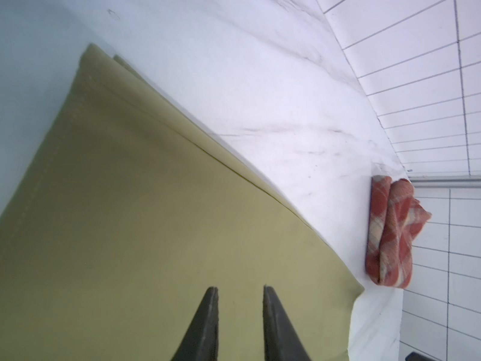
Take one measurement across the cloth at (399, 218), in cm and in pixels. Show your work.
Physical span ≈ 20.9 cm
Opposite edges: (394, 286), (403, 179)
Span in pixels = sqrt((403 - 394)^2 + (286 - 179)^2) = 107 px
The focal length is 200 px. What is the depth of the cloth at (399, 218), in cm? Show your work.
Distance from the camera = focal length * physical span / span in pixels = 200 * 20.9 / 107 = 39.1 cm
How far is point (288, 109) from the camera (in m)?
0.250
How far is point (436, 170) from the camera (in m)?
0.636
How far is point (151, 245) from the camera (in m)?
0.142
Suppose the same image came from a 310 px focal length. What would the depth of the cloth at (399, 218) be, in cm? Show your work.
Distance from the camera = focal length * physical span / span in pixels = 310 * 20.9 / 107 = 60.6 cm
